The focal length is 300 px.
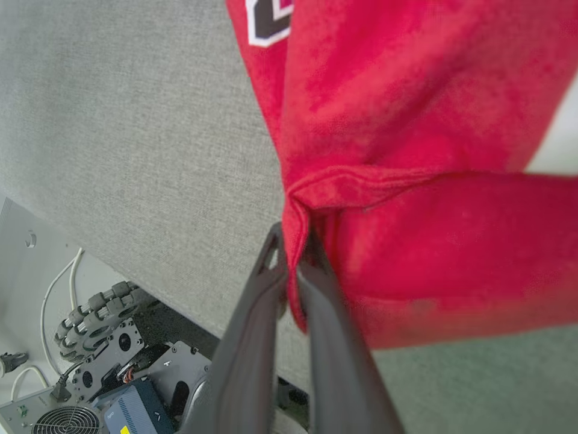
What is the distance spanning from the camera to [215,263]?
145 mm

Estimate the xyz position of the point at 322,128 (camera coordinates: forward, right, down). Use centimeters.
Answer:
(9.8, 1.1, -3.0)

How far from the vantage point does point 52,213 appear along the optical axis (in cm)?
20.7

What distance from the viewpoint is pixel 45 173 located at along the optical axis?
0.208m

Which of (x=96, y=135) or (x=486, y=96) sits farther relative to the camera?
(x=96, y=135)

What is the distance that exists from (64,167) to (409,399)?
0.240 metres

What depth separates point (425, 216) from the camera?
0.328ft

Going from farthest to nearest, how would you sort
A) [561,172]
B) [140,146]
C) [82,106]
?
[82,106] > [140,146] > [561,172]

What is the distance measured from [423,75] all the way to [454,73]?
0.034 ft

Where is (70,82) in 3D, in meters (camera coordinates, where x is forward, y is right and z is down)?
(0.186, -0.144, -0.089)

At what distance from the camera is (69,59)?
18.6 centimetres

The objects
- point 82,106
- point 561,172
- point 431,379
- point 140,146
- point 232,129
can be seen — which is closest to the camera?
point 561,172

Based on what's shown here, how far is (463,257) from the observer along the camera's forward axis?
0.311ft

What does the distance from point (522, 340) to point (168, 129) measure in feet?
0.569

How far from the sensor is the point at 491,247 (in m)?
0.093

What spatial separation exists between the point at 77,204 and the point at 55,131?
2.20 inches

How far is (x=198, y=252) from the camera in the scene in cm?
15.0

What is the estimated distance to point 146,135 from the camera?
15.8cm

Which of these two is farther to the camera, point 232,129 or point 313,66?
point 232,129

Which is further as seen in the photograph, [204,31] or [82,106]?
[82,106]

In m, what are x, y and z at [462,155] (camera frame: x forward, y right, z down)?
(0.095, 0.056, -0.020)

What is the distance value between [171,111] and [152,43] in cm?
4.1

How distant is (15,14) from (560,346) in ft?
1.280
